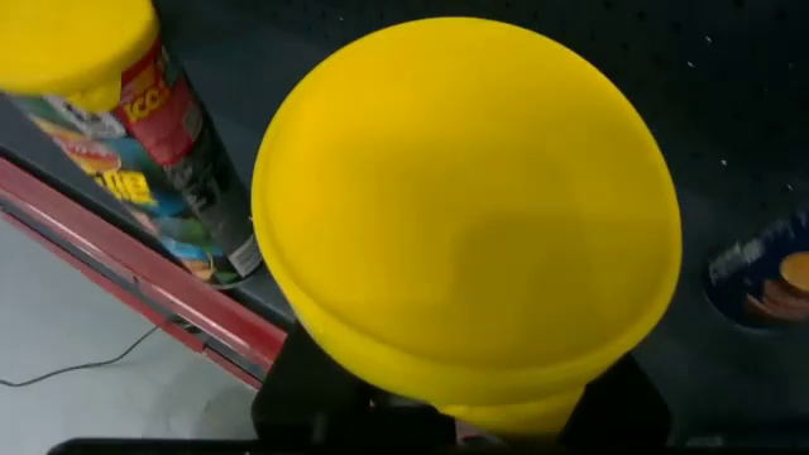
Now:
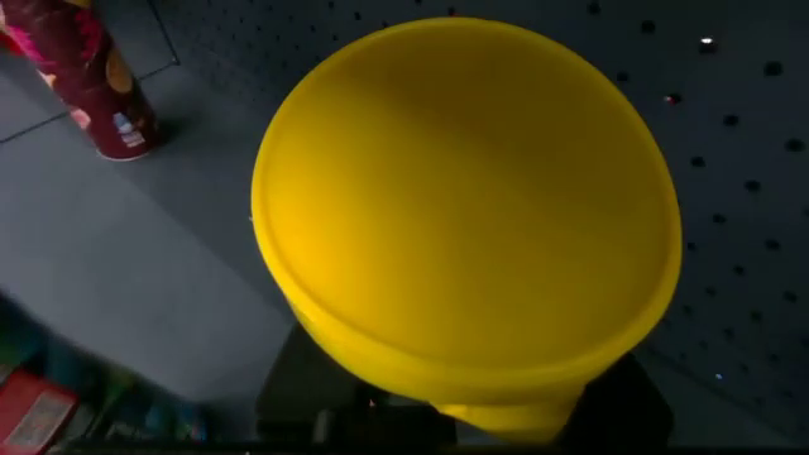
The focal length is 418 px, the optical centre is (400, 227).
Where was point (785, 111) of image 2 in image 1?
out of view
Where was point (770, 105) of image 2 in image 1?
out of view
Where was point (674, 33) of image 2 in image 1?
out of view
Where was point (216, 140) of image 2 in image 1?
[199, 33]
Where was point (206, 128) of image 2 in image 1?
[187, 24]
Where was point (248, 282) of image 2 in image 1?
[260, 133]
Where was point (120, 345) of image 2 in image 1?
hidden
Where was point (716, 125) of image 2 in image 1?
out of view
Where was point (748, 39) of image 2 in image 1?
out of view
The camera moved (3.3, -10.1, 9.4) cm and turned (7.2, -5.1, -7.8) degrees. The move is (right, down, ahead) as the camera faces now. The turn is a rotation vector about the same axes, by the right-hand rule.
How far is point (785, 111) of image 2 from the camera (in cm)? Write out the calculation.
Same point in image 1: out of view, so can't triangulate
Estimated depth ≈ 15.4 cm
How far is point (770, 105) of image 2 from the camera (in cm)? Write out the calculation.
Same point in image 1: out of view, so can't triangulate
Estimated depth ≈ 15.6 cm
